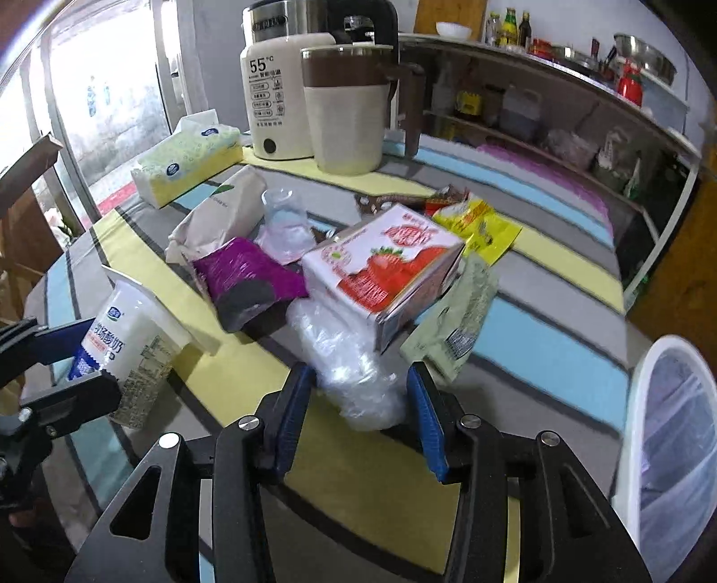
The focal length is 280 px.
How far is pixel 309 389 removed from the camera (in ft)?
0.36

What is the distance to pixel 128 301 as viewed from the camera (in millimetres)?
93

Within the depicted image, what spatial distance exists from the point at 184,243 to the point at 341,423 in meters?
0.14

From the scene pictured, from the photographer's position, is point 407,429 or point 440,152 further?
point 440,152

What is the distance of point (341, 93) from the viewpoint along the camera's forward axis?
0.19m

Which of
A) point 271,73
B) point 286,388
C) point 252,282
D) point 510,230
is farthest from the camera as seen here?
point 271,73

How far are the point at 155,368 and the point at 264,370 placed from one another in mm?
56

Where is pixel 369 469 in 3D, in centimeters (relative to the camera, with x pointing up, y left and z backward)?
(-7.0, -0.6, -10.0)

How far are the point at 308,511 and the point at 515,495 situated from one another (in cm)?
9.1

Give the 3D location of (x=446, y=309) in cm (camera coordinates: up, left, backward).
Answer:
(-0.4, -4.7, -13.9)

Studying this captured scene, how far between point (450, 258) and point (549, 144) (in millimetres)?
1057

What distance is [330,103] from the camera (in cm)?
19.9

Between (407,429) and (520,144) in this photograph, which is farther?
(520,144)

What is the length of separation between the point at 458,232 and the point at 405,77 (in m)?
0.14

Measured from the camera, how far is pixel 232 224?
0.550ft

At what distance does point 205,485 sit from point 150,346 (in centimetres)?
6.9

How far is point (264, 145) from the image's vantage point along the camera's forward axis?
291 millimetres

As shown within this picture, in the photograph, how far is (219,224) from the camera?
0.528 feet

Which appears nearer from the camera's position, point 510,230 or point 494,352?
point 494,352

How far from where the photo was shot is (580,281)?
16.5 cm

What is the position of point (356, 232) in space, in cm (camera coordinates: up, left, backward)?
(3.6, 0.0, -14.1)

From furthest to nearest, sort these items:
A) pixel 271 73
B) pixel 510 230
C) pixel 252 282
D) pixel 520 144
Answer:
pixel 520 144, pixel 271 73, pixel 510 230, pixel 252 282

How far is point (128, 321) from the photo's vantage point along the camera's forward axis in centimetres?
9.0
